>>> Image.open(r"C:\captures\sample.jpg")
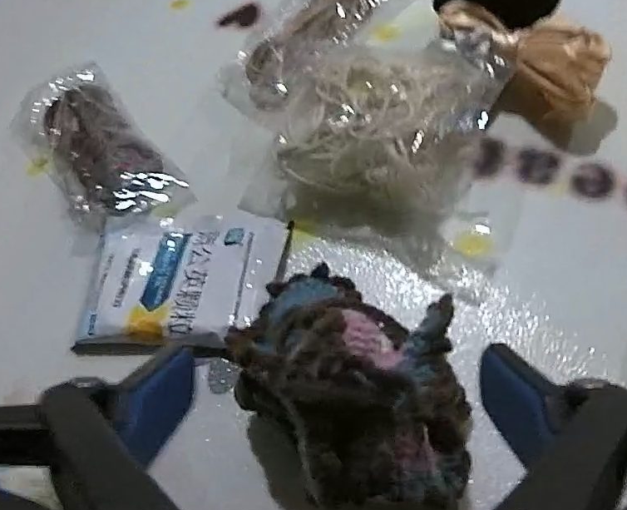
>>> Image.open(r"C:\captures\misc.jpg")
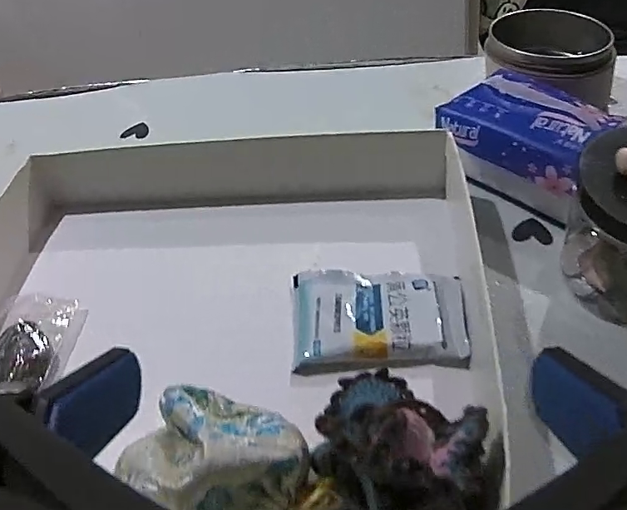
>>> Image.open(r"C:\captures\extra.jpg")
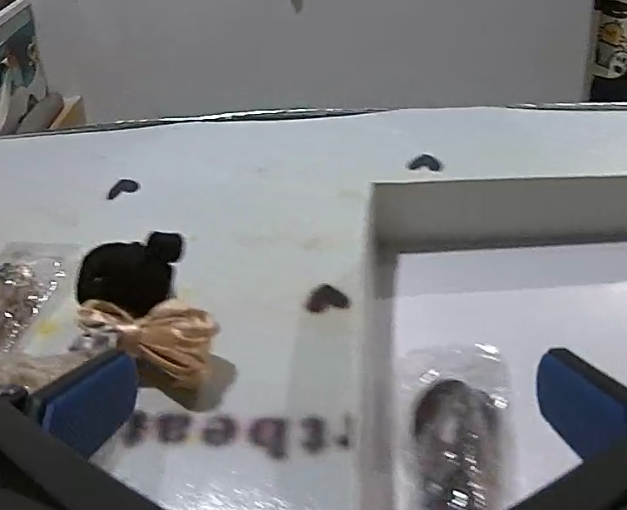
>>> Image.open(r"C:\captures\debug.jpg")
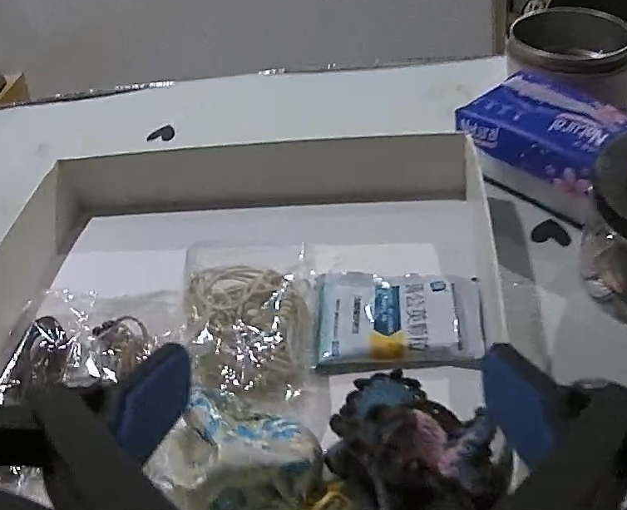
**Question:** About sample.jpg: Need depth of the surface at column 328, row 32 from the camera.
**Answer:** approx. 13.6 in

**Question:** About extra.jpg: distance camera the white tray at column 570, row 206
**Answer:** approx. 16.1 in

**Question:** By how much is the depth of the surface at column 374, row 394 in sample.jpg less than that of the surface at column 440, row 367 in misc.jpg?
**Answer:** 7.0 in

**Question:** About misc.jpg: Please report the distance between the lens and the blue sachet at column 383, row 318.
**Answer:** approx. 13.9 in

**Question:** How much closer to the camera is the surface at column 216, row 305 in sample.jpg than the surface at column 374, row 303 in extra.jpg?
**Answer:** 5.1 in

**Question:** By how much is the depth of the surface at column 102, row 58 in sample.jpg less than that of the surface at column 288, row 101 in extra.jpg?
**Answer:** 33.6 in

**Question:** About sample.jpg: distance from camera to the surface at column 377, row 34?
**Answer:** approx. 13.7 in

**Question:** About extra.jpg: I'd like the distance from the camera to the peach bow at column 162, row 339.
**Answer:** approx. 13.6 in

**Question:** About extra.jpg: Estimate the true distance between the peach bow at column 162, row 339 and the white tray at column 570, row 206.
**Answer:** approx. 11.2 in

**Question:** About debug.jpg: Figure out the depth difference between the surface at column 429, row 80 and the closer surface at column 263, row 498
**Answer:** approx. 11.8 in

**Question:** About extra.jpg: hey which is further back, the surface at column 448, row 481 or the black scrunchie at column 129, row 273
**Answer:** the black scrunchie at column 129, row 273

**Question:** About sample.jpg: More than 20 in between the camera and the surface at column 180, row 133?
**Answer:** nope

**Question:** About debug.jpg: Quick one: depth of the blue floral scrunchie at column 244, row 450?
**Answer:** approx. 10.3 in

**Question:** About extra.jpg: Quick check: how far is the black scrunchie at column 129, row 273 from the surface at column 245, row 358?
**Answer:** approx. 3.4 in

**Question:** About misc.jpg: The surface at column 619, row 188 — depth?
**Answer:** approx. 12.2 in

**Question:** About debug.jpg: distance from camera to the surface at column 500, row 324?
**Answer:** approx. 11.7 in

